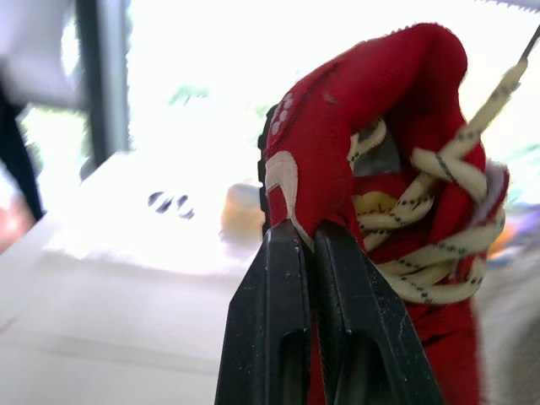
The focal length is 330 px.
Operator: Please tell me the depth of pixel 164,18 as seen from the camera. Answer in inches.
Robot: 37.3 inches.
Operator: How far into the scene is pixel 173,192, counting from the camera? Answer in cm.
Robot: 58.5 centimeters.
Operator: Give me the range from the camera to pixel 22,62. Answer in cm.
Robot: 77.9 centimeters.
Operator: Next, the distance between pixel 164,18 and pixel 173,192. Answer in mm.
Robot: 644 millimeters.
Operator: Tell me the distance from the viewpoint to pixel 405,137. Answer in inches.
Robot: 4.4 inches.
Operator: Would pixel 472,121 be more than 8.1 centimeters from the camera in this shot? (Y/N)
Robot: Y.
